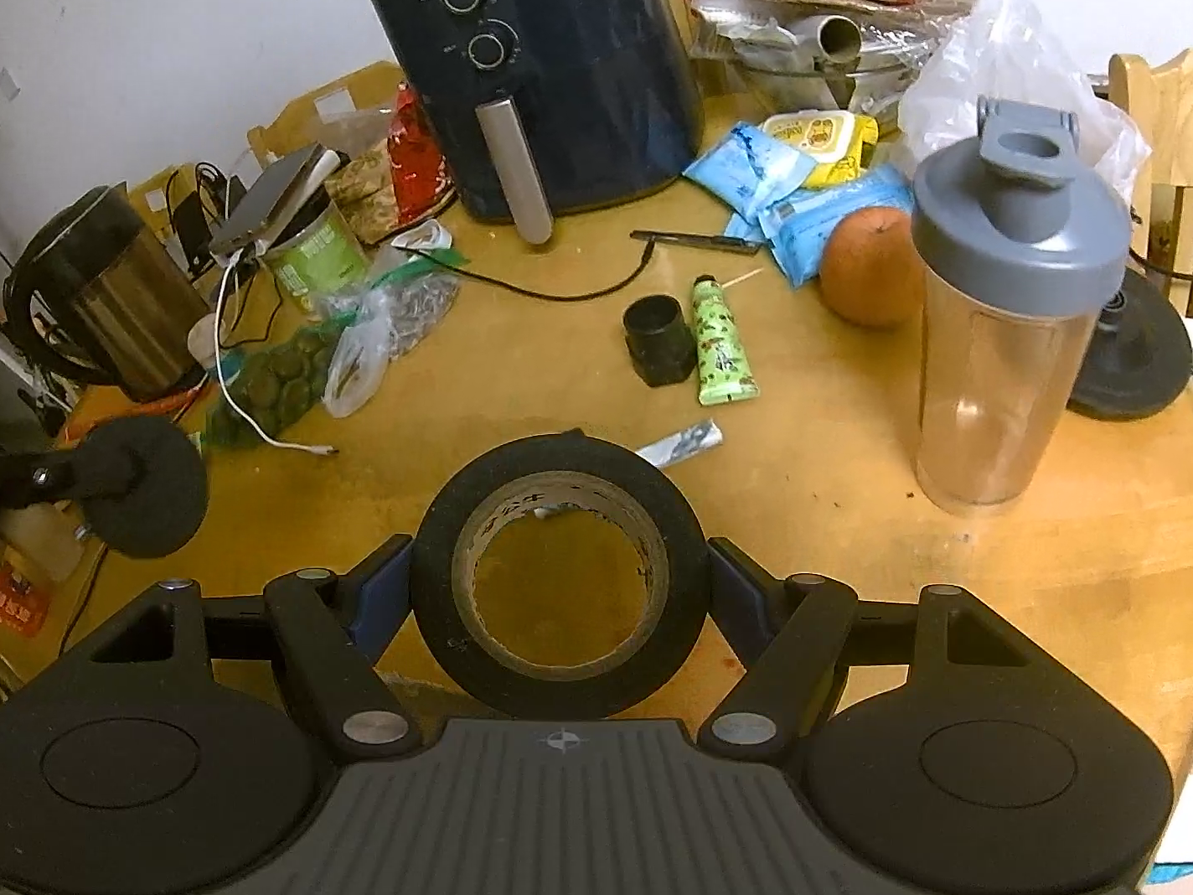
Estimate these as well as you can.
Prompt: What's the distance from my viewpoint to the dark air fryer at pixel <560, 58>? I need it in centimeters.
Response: That's 47.0cm.

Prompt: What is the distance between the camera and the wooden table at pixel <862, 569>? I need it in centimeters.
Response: The depth is 28.2cm.

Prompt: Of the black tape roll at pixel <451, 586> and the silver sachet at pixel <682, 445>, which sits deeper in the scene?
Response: The silver sachet.

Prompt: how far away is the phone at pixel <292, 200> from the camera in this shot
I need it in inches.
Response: Looks like 21.4in.

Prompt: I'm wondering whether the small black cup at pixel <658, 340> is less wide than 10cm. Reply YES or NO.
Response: YES

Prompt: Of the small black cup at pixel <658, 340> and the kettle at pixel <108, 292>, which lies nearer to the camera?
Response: The small black cup.

